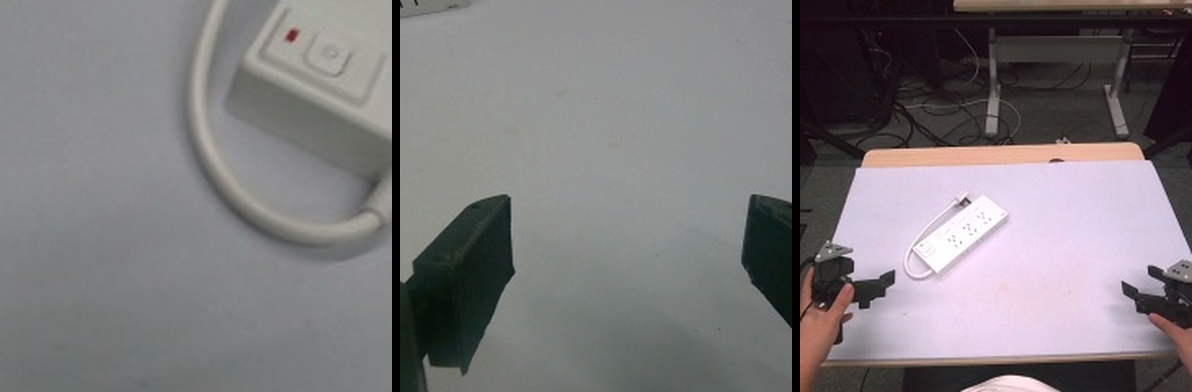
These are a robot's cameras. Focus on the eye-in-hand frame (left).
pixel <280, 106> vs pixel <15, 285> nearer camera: pixel <15, 285>
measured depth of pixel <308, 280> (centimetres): 18.6
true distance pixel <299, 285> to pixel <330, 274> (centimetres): 1.1
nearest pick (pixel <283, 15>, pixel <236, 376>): pixel <236, 376>
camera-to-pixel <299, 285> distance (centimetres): 18.5
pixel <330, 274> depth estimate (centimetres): 18.8
